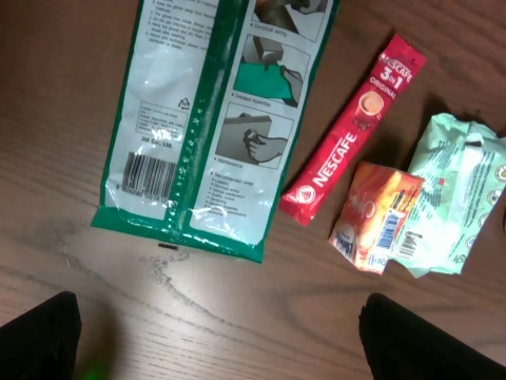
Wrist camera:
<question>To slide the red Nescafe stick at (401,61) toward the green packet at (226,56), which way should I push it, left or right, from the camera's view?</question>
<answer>left</answer>
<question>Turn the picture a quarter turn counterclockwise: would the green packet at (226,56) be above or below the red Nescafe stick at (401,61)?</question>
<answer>below</answer>
